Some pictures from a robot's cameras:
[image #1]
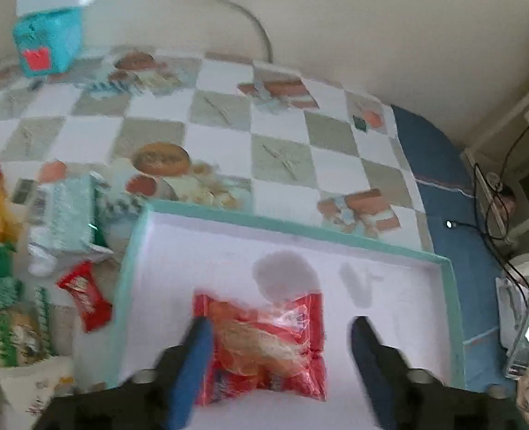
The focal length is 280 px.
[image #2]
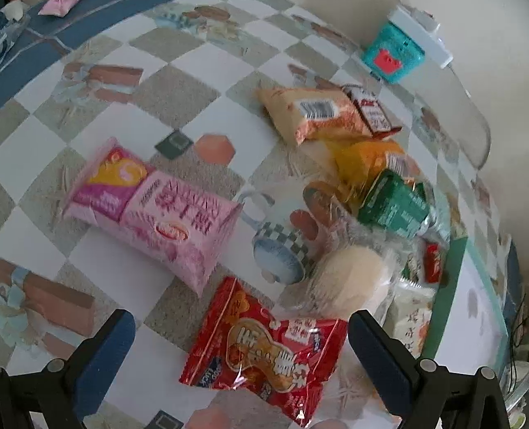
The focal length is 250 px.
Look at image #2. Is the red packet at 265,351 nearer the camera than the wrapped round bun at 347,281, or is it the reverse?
the red packet
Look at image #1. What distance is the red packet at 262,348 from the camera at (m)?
0.147 m
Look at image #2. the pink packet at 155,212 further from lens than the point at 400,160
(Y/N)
N
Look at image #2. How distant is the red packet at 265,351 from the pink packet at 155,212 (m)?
0.092 m
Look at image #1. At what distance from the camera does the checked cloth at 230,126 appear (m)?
0.282 m
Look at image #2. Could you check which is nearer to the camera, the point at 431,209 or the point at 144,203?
the point at 144,203
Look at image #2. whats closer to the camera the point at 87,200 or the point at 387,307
the point at 87,200
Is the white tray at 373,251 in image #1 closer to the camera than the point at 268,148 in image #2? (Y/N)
N
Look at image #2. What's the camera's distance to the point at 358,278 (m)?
0.146 m
